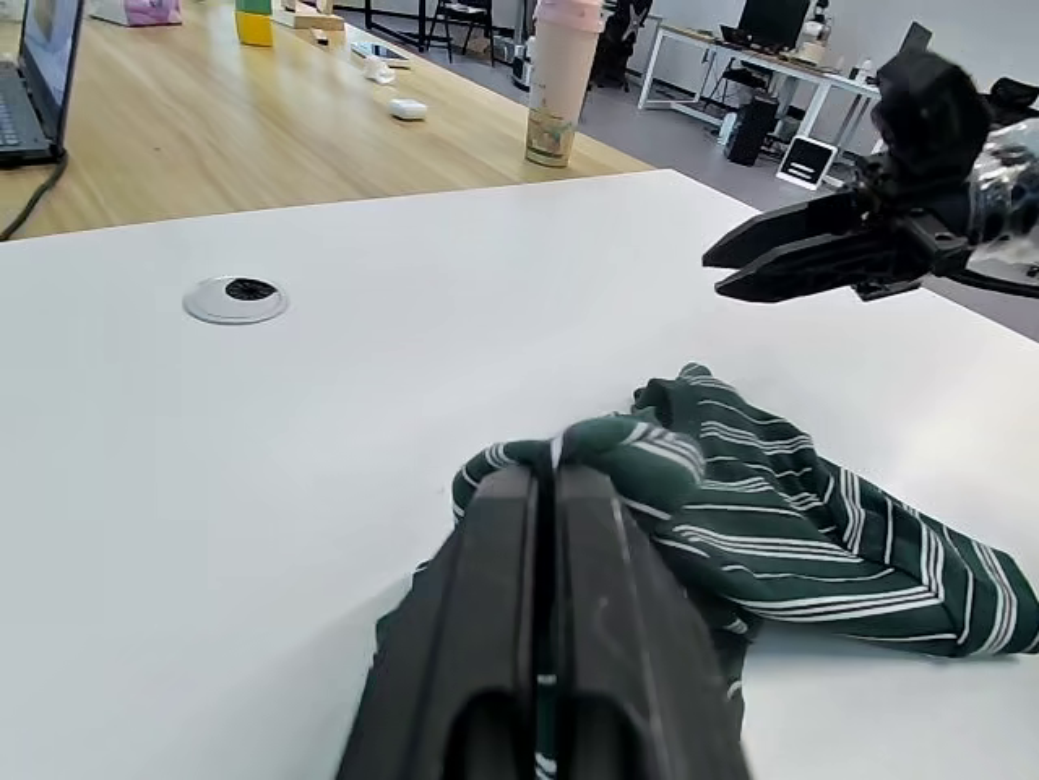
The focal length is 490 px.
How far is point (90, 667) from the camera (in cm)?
16.6
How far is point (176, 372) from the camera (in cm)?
26.6
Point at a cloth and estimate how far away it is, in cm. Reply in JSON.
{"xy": [763, 522], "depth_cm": 25.1}
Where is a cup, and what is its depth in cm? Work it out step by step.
Position in the image: (559, 80)
Edge pixels: (529, 78), (586, 85)
Apparent size = √((586 − 529)² + (85 − 78)²) = 57 px
Real size ≈ 7.3 cm
Distance from the camera = focal length × real size ÷ apparent size = 490 × 7.3 ÷ 57 = 62.8 cm
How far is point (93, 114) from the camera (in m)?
0.497
